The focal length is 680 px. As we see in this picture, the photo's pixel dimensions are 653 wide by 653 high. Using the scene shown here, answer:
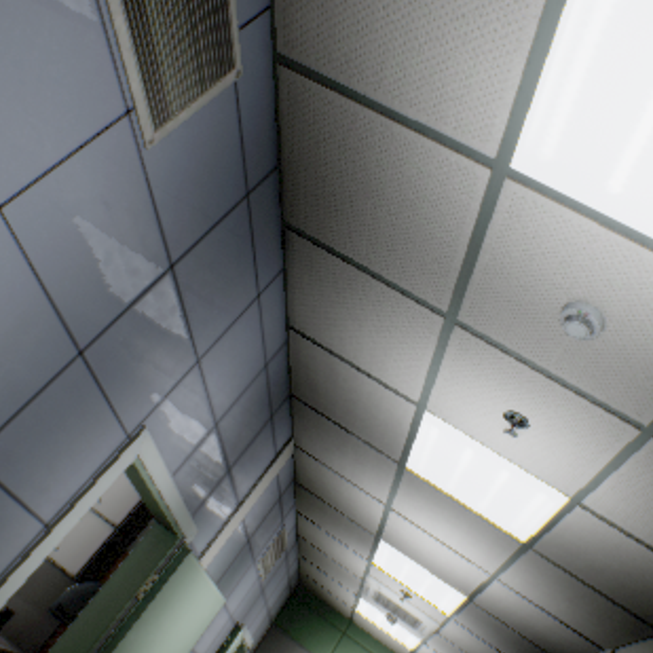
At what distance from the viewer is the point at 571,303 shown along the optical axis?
2.56 metres

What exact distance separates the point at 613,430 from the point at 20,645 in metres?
4.31

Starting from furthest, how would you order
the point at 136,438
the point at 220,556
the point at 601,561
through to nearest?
the point at 220,556 > the point at 601,561 > the point at 136,438

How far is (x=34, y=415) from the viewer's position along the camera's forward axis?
2.57 metres

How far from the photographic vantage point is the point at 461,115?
7.31ft

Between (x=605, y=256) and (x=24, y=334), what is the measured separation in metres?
1.97

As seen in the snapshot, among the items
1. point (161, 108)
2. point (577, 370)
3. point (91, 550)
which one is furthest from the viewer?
point (91, 550)

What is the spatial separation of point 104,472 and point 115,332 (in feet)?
2.74

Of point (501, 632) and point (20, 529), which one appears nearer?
point (20, 529)

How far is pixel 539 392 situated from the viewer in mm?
3155

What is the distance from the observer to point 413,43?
213 cm

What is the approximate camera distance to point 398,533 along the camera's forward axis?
6111 millimetres

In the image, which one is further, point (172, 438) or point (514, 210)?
point (172, 438)

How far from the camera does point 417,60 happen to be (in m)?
2.17

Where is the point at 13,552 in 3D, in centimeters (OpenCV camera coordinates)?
(-128, 92, 298)

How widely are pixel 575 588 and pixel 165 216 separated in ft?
12.5

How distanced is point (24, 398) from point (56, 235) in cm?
65

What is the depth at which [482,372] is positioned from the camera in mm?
3334

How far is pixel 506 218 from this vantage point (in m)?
2.46

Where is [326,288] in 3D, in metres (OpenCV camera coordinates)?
(0.01, -0.21, 3.65)

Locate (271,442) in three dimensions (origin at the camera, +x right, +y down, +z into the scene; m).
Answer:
(-0.41, 0.91, 5.48)

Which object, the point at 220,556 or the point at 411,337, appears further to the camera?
the point at 220,556

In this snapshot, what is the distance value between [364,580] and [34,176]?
719cm
